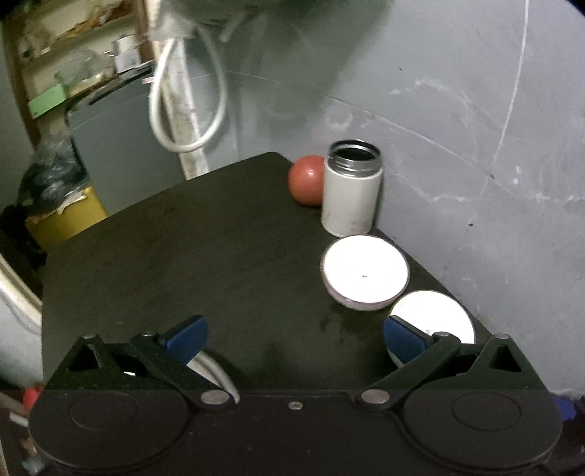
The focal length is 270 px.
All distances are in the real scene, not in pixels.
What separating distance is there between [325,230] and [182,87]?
0.510 m

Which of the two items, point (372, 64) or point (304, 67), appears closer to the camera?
point (372, 64)

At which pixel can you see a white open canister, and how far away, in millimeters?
(349, 192), 297 millimeters

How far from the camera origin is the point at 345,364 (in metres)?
0.233

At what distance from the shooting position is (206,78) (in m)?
0.529

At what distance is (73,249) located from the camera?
341 millimetres

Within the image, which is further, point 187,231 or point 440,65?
point 187,231

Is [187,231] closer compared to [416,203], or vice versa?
[416,203]

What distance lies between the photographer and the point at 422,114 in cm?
22.3

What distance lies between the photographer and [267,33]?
34.7 cm

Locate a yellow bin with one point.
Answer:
(62,215)

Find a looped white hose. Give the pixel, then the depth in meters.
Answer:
(183, 95), 0.545 meters

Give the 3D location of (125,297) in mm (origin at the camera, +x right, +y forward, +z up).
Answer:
(-210, 283, -60)

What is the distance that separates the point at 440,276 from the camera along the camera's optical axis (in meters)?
0.293

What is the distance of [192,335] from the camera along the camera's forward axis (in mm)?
118

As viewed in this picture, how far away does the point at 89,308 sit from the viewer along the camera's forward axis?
0.269 metres

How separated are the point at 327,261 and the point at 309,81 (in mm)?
260

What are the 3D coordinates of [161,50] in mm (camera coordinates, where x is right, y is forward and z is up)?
(-317, 452, 462)

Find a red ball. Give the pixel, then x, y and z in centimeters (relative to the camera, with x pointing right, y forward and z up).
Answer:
(307, 179), at (1.4, 34.8, 8.9)

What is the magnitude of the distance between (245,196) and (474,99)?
0.336 m

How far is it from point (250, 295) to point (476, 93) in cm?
29.8
